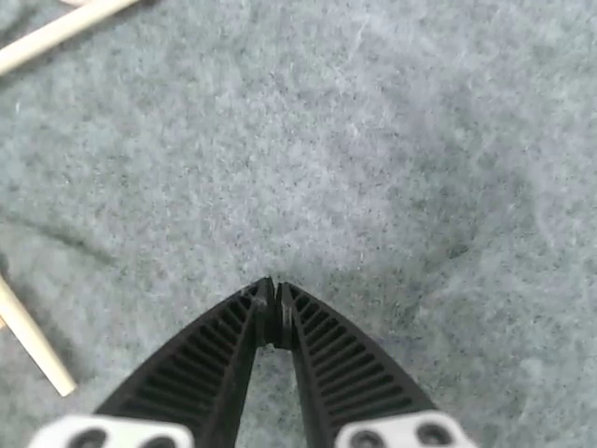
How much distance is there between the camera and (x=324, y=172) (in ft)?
0.504

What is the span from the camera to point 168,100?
0.149 metres

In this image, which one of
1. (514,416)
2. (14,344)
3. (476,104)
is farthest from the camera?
(476,104)

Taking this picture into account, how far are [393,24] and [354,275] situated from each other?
0.333ft

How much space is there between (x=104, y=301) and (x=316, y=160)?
0.085 meters

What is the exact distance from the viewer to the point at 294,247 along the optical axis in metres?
0.147

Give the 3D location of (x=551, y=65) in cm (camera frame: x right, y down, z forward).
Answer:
(10.3, -6.7, 17.7)

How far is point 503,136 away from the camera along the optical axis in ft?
0.547

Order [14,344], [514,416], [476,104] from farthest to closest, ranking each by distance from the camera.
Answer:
1. [476,104]
2. [514,416]
3. [14,344]

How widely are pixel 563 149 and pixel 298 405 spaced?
5.59 inches

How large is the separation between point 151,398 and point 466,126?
0.473 feet

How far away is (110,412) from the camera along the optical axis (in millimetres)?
75

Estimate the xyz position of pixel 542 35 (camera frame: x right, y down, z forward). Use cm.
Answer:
(10.0, -8.1, 18.0)

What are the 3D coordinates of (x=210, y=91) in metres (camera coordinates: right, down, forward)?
(-0.035, -0.048, 0.152)

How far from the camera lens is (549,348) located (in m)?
0.154

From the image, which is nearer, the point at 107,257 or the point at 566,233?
the point at 107,257

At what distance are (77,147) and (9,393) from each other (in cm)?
7.9

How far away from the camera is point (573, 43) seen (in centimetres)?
18.2

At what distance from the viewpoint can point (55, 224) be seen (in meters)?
0.137

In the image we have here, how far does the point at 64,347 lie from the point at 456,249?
135mm

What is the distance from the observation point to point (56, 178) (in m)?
0.139

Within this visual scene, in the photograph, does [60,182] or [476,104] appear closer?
[60,182]
